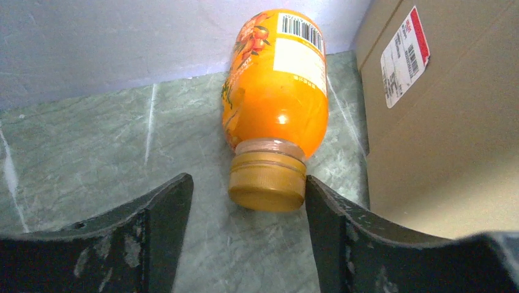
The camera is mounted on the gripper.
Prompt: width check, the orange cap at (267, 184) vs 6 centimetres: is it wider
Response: No

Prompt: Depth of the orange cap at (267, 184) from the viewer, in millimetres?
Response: 125 millimetres

